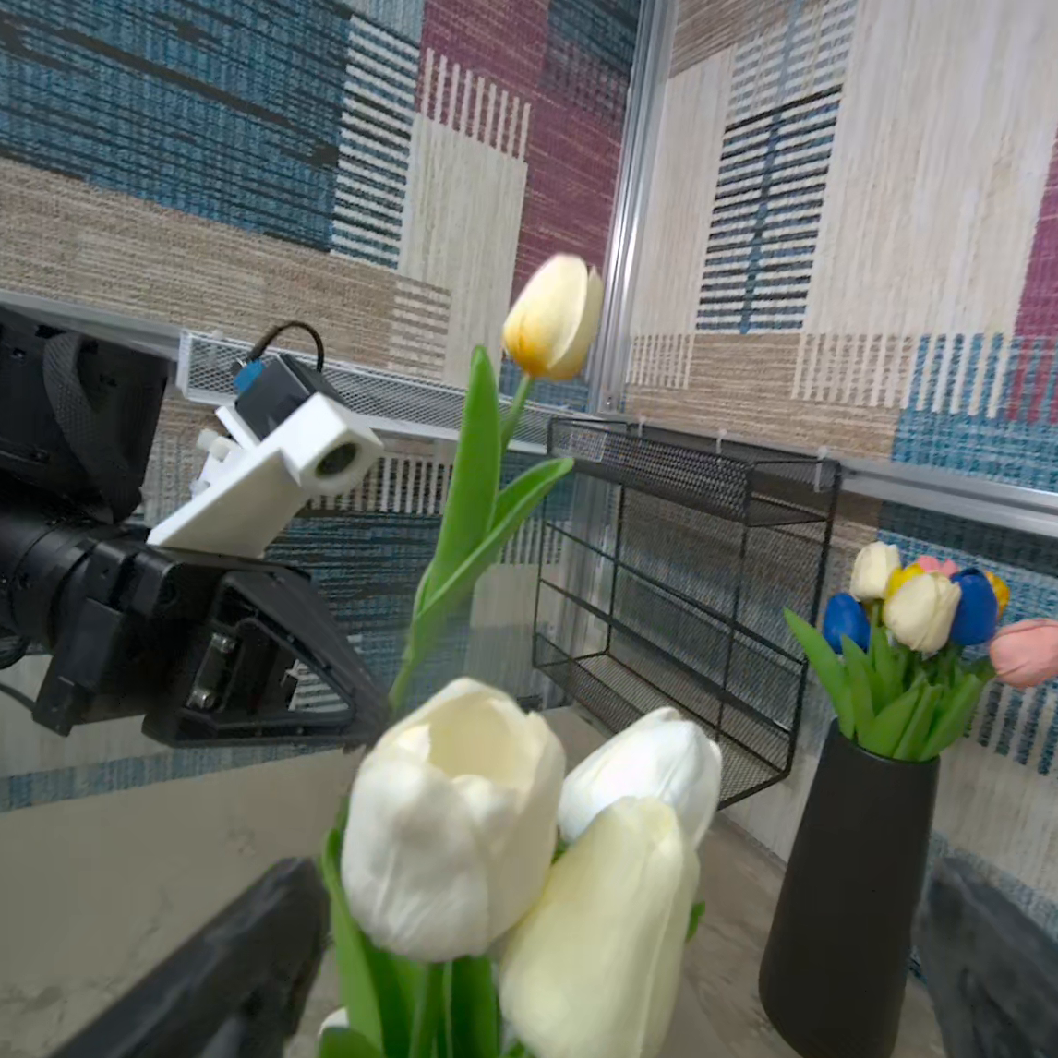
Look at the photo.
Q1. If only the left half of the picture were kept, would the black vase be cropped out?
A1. Yes

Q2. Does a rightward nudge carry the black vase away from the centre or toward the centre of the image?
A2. Away from the centre

